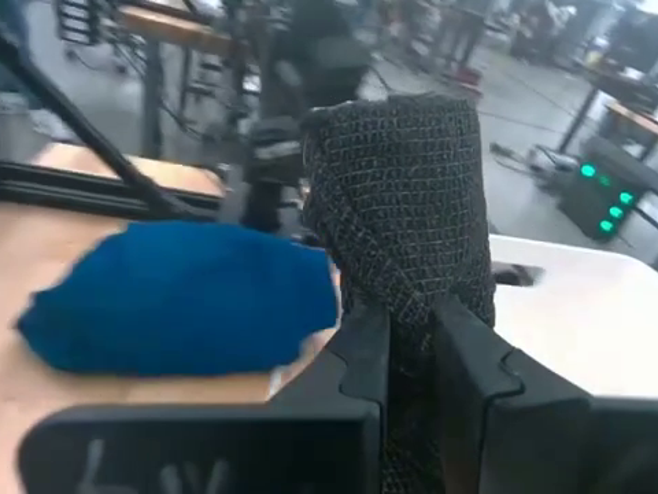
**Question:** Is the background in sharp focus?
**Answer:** No, the background is blurry.

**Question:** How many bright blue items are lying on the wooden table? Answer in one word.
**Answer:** One

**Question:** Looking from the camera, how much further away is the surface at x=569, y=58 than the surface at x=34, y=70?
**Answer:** About 360.6 cm.

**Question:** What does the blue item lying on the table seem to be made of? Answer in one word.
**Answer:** Fabric

